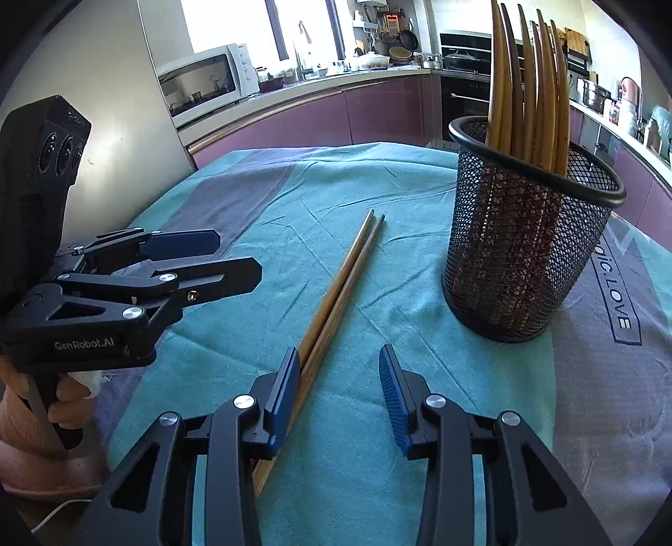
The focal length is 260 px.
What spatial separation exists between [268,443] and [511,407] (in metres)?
0.109

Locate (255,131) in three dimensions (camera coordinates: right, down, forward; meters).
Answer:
(-0.231, -0.449, 0.598)

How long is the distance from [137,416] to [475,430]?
0.181 metres

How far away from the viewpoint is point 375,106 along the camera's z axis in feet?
3.482

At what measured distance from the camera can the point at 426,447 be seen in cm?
6.4

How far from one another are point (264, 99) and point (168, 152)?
35.2cm

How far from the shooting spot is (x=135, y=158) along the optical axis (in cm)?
32.5

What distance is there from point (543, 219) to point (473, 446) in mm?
81

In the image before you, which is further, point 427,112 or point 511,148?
point 427,112

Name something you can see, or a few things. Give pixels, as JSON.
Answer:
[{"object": "microwave", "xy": [202, 82]}, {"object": "black mesh cup", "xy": [527, 248]}]

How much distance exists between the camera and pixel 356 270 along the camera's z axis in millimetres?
158

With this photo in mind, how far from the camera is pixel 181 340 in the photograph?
146 mm

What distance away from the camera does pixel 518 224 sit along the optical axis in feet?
0.255

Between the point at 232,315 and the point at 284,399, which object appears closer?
the point at 284,399

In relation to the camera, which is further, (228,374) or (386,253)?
(386,253)

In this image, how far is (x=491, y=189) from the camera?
0.081 m

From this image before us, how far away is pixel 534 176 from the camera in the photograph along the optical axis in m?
0.057

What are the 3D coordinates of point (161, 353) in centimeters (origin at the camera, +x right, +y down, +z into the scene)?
(-11.9, 4.2, 14.1)
